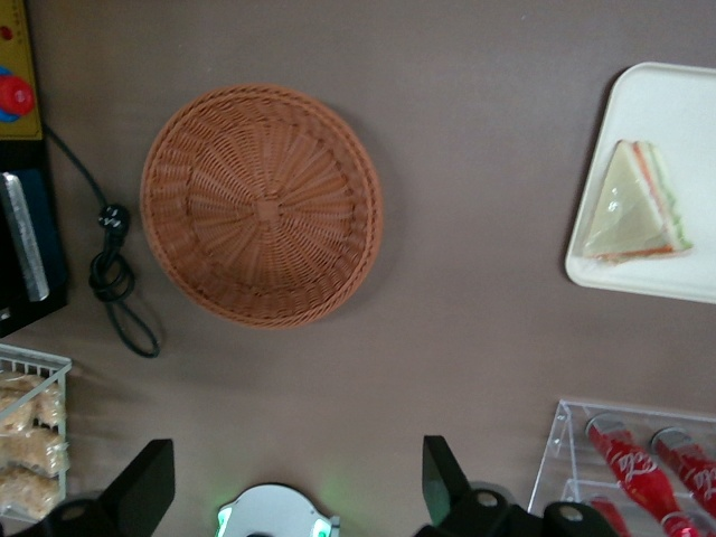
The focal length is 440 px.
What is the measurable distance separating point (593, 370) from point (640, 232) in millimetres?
201

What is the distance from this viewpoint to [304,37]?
509mm

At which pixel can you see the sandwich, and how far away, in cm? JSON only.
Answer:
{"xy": [638, 207], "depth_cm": 53.2}

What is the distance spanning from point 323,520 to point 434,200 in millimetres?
542

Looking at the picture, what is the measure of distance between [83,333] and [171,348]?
0.138 meters

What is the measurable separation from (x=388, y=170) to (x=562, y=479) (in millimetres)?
535

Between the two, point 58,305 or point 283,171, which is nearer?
point 283,171

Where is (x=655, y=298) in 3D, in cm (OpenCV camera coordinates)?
(38.7, 3.2, 56.8)

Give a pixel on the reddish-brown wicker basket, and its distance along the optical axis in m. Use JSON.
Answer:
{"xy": [263, 207], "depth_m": 0.559}

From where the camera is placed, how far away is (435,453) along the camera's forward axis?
13.2 cm

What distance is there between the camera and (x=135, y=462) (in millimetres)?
124

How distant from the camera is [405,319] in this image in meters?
0.604

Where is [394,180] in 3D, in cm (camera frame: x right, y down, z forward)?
(4.2, -11.8, 54.9)

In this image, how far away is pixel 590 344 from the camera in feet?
1.949

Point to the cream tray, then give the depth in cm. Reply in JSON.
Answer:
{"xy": [672, 101], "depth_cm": 49.7}

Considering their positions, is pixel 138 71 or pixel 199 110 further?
pixel 138 71

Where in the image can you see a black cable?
(113,274)

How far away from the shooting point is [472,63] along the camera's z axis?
503mm

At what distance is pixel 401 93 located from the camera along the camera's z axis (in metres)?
0.519

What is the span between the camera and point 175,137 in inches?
20.05

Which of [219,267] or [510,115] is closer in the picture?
[510,115]
